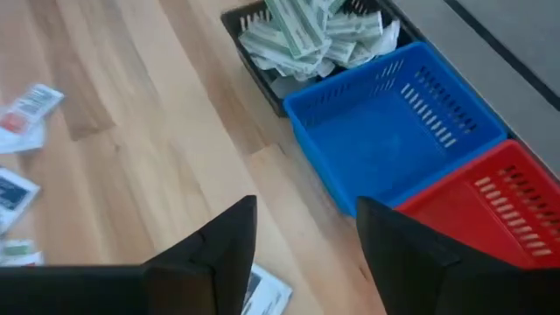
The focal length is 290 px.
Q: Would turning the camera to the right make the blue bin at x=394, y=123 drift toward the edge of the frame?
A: no
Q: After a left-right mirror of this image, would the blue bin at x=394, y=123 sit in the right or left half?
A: left
